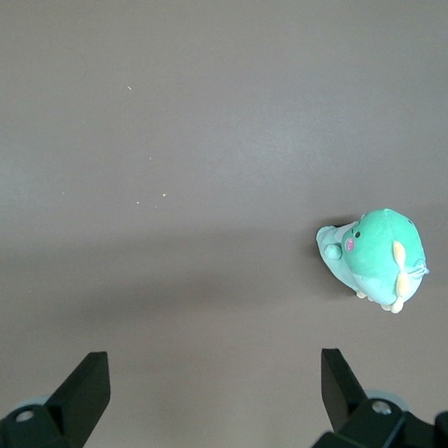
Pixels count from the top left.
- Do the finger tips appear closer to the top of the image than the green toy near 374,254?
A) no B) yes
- A
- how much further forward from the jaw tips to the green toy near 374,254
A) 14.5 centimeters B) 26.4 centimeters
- B
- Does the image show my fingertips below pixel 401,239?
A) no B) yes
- B
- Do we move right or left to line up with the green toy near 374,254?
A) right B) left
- A
